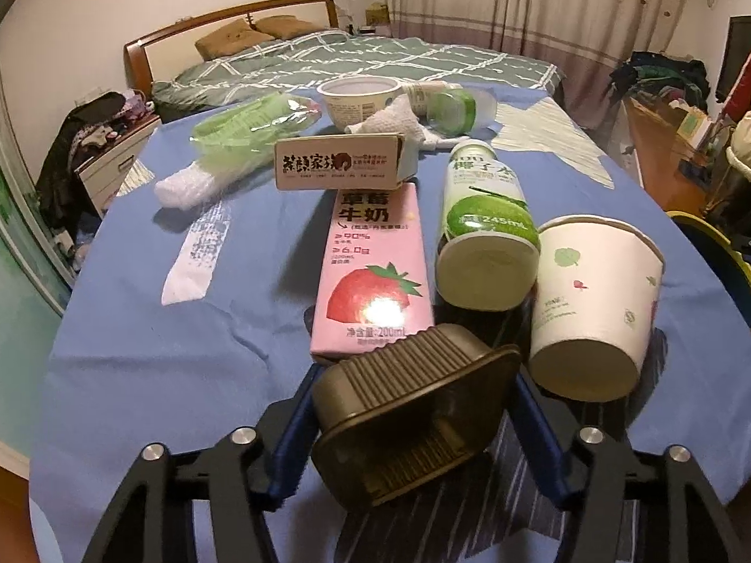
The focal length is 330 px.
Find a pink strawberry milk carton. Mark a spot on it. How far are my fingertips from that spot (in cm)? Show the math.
Where the fingertips would meet: at (411, 375), depth ≈ 13.1 cm
Pink strawberry milk carton: at (375, 293), depth ≈ 13.9 cm
Ahead = object depth - fingertip depth = 13.9 - 13.1 = 0.8 cm
Right of the fingertips ≈ -1.5 cm
Down from the fingertips ≈ -3.3 cm
Straight-line distance = √(ahead² + right² + down²) = √(0.8² + (-1.5)² + (-3.3)²) = 3.7 cm
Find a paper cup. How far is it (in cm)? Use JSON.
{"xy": [601, 269], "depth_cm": 13.8}
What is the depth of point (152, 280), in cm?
19.0
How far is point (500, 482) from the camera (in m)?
0.125
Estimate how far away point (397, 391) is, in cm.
8.9
